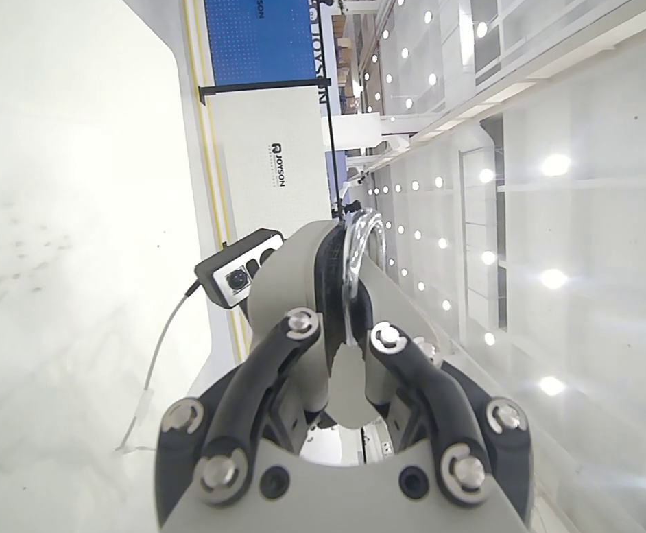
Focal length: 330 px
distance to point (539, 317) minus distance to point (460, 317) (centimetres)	-225
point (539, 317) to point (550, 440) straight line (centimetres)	317
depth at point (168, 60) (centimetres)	56
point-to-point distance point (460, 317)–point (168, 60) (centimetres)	1019
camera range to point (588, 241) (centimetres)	591
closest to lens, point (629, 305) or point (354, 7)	point (629, 305)
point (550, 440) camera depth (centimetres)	756
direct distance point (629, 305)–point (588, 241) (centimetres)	139
